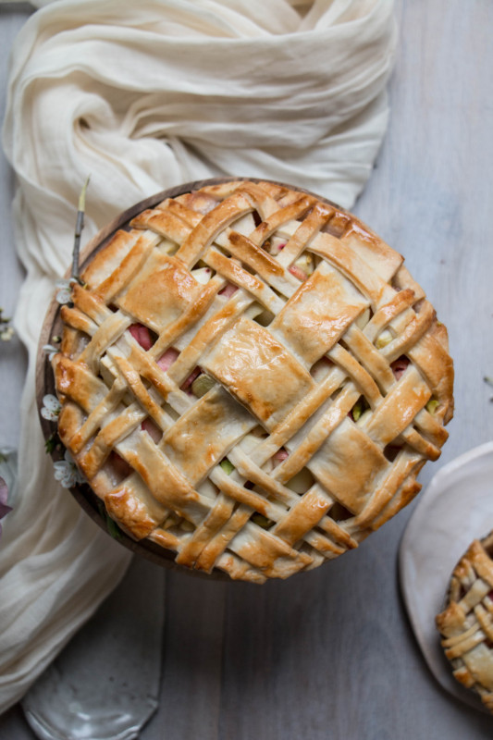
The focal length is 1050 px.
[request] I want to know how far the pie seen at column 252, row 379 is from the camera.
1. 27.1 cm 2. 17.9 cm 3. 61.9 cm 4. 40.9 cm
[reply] 3
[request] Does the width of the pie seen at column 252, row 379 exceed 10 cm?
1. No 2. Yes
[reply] 2
